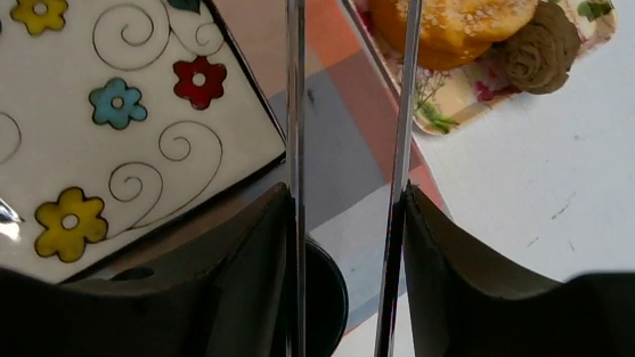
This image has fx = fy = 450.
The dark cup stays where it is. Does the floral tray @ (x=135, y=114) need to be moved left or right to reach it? Right.
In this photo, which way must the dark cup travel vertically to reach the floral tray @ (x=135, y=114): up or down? Up.
